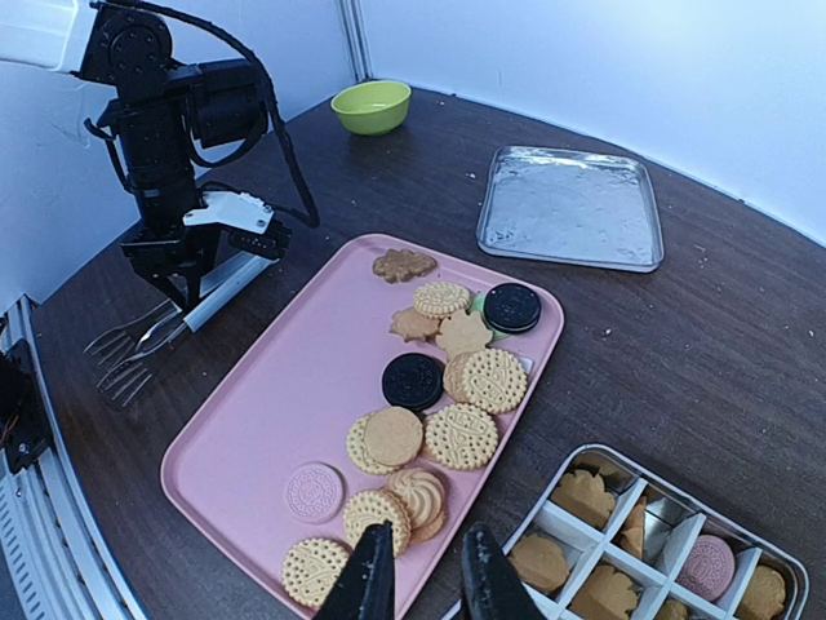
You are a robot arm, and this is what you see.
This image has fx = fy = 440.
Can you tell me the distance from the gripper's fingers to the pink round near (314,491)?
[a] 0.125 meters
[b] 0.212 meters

[b]

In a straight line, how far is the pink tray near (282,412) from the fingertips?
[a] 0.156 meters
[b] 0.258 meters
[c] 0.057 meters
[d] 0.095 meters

[b]

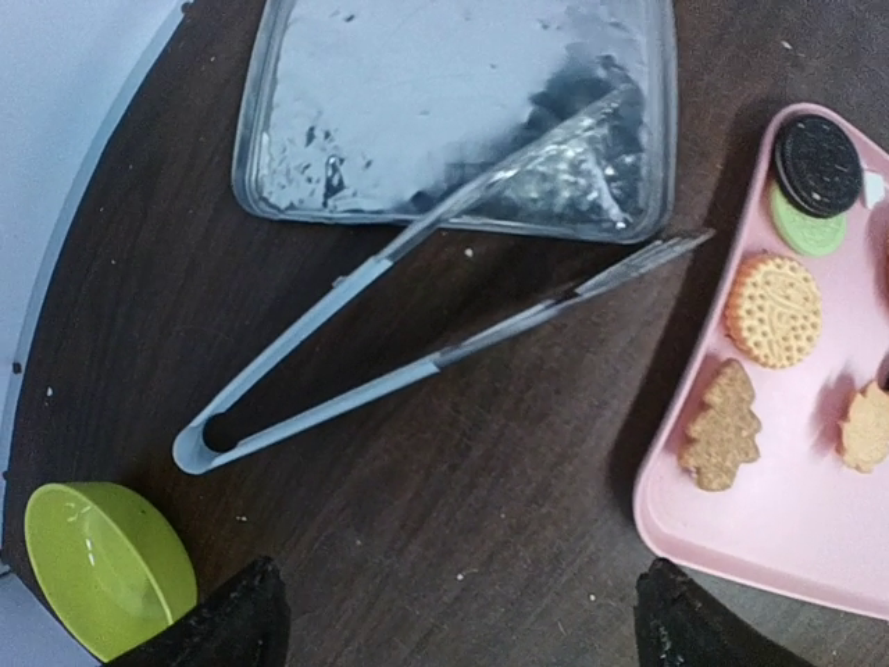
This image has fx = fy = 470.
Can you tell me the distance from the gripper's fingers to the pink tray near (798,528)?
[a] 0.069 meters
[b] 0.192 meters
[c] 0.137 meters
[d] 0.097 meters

[b]

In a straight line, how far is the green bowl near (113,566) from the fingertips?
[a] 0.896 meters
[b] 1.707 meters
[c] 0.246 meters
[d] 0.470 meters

[c]

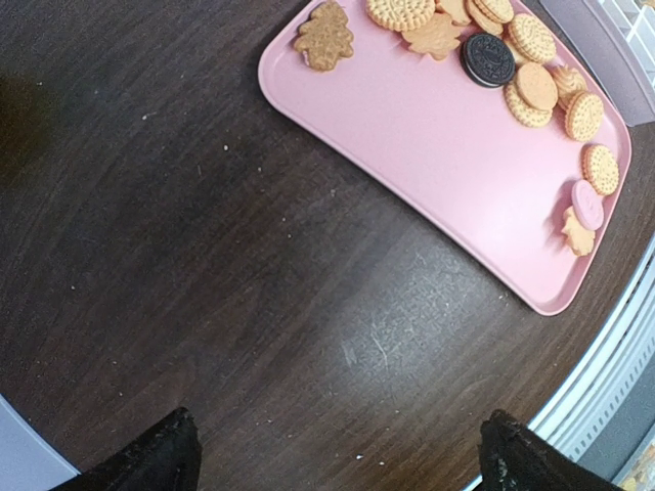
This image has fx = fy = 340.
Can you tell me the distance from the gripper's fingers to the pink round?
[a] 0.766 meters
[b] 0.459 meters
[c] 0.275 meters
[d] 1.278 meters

[c]

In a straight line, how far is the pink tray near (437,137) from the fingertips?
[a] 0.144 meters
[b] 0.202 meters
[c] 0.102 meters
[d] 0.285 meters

[b]

